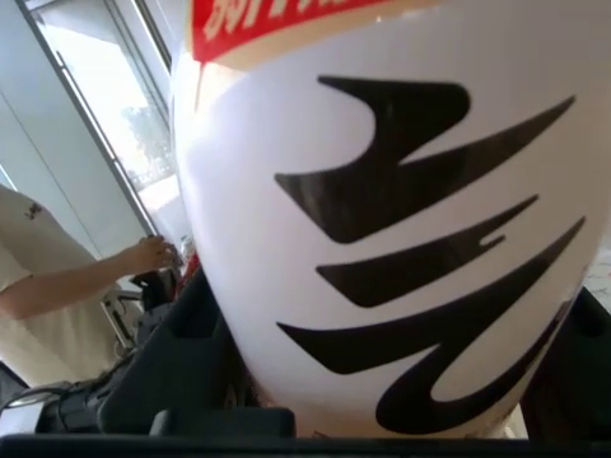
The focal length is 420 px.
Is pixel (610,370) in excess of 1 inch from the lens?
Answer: Yep
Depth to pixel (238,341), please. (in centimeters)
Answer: Around 7.9 centimeters.
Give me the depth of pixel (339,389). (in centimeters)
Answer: Somewhere near 7.0 centimeters.
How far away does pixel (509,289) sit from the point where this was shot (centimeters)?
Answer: Around 5.8 centimeters.
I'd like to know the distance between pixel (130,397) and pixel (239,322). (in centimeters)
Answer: Around 2.1 centimeters, point to point.
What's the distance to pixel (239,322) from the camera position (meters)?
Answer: Approximately 0.073 meters.
